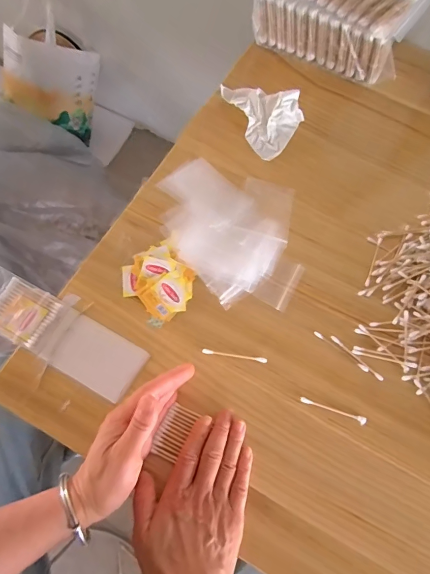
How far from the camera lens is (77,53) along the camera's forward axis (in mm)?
1186

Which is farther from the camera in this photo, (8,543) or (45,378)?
(45,378)

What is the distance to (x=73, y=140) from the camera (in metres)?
1.178

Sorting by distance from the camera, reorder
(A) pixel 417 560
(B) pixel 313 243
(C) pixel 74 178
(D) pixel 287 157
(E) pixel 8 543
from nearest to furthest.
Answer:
(E) pixel 8 543 → (A) pixel 417 560 → (B) pixel 313 243 → (D) pixel 287 157 → (C) pixel 74 178

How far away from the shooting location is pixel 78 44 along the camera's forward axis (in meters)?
1.186

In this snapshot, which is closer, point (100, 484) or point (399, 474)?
point (100, 484)

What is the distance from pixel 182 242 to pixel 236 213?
3.35 inches

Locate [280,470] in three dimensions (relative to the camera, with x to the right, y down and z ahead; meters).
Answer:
(0.072, 0.201, 0.412)

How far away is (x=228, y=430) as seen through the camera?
0.400m

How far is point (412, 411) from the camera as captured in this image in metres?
0.433

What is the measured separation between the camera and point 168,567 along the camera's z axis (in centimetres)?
32.6

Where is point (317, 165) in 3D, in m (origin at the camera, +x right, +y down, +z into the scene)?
(0.155, -0.184, 0.570)

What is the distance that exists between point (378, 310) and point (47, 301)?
408 millimetres

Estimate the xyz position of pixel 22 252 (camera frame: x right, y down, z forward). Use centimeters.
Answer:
(-52.0, -9.2, 101.9)

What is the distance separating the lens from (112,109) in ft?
4.622

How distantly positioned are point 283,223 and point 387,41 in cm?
32.6

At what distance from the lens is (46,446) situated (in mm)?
520

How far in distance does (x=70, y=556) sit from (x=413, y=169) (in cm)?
101.7

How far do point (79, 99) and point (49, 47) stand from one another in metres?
0.161

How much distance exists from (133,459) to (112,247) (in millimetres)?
263

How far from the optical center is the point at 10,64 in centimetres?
127.3

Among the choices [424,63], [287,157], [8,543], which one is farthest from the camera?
[424,63]

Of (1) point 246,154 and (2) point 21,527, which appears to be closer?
(2) point 21,527
